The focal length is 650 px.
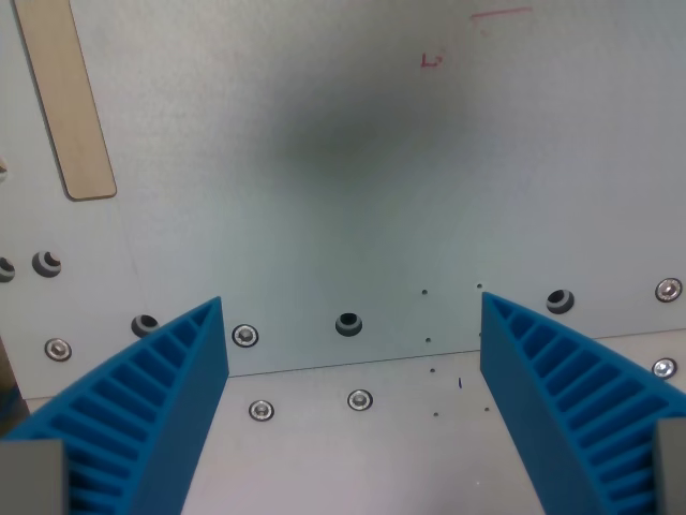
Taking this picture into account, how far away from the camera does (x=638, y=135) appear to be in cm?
38.7

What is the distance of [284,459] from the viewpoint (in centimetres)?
47.0

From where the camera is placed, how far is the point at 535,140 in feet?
1.269

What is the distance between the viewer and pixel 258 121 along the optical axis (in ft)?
1.243

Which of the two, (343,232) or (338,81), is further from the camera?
(343,232)

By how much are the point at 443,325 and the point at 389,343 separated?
0.038 metres

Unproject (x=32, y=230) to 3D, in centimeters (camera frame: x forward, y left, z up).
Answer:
(40.3, 19.4, 2.1)

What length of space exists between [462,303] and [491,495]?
160 mm

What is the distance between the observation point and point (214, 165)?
388 millimetres

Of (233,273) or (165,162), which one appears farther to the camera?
(233,273)

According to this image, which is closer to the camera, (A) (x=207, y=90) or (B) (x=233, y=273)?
(A) (x=207, y=90)

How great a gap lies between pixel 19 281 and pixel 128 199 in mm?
93

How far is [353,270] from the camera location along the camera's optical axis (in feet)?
1.365

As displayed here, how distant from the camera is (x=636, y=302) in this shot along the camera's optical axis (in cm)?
42.9

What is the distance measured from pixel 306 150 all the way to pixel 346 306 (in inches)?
4.18

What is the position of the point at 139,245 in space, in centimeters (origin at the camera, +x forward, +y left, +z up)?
(40.7, 12.9, 1.2)

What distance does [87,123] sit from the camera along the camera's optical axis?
14.91 inches

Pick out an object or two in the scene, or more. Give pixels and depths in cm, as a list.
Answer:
- wooden stick (66,97): 37.3 cm
- grey table (322,193): 39.6 cm
